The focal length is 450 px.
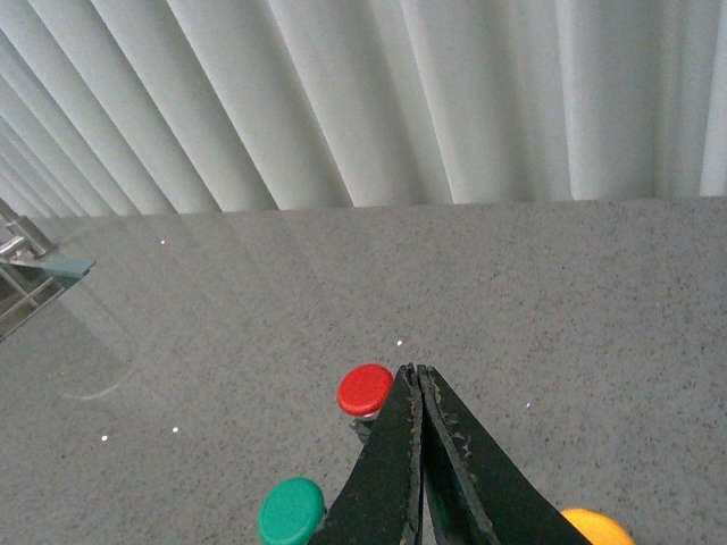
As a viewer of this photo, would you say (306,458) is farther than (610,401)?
Yes

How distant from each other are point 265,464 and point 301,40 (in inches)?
17.91

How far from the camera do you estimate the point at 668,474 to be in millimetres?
258

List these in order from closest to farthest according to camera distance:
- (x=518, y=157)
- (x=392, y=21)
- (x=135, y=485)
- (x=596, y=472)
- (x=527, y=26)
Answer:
(x=596, y=472) < (x=135, y=485) < (x=527, y=26) < (x=392, y=21) < (x=518, y=157)

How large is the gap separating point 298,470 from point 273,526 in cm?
11.7

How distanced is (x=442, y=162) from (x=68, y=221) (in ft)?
3.33

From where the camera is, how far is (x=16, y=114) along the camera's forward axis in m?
0.88

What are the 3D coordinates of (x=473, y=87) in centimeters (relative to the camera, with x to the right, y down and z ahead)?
(11.6, -20.3, 48.2)

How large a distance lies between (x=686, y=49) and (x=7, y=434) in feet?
2.66

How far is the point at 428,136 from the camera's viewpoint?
0.56m

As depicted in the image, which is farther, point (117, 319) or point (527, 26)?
point (117, 319)

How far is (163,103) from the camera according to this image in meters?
0.67

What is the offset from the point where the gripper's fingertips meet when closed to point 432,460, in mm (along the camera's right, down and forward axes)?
(4, 10, -21)

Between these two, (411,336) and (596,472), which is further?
(411,336)

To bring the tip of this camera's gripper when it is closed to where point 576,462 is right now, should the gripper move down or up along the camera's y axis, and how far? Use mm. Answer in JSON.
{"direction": "down", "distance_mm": 93}

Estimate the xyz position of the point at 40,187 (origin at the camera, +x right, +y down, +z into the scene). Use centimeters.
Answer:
(-76.7, -21.3, 105.9)

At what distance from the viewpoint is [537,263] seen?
1.415 ft

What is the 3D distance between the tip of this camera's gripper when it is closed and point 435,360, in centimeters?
29.2

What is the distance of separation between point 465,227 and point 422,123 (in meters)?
0.14

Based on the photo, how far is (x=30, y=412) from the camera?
0.54 m

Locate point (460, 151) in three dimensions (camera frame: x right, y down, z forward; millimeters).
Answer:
(113, -148, 528)

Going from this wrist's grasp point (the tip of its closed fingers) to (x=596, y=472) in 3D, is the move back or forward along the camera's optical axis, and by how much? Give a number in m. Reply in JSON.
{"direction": "forward", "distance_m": 0.171}

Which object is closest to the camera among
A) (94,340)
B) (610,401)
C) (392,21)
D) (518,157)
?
(610,401)

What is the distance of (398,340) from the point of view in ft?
1.37

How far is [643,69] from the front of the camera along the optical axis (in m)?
0.41

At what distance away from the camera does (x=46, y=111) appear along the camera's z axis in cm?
83.4

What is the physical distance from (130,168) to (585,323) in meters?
0.85
